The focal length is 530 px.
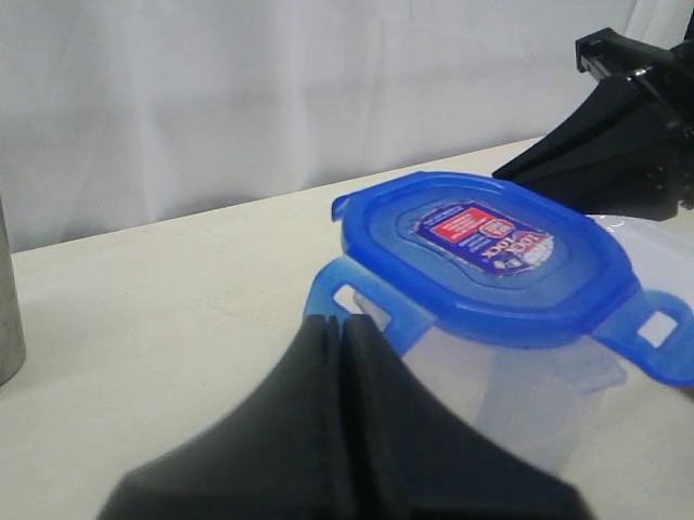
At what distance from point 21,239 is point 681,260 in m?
0.603

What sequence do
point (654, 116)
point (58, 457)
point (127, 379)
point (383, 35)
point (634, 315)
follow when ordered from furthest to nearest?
point (383, 35) → point (127, 379) → point (58, 457) → point (654, 116) → point (634, 315)

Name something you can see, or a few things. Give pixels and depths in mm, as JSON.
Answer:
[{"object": "lid", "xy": [488, 255], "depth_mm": 160}]

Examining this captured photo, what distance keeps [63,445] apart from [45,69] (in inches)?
11.33

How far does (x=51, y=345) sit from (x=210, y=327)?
0.346 ft

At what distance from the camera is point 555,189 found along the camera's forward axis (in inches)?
9.94

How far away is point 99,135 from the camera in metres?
0.468

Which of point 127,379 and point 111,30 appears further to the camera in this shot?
point 111,30

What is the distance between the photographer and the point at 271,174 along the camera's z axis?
586mm

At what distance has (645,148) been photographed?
0.234 meters

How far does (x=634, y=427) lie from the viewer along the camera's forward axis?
0.332m

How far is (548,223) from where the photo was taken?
180 millimetres

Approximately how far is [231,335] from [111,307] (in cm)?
9.9

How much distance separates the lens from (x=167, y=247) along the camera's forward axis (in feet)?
1.591

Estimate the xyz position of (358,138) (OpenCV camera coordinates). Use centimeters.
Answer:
(1.6, -11.6, 63.1)

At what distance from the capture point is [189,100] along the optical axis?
49.8cm

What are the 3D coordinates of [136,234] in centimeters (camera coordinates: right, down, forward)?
(-19.6, -0.1, 50.3)

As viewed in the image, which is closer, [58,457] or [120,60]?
[58,457]
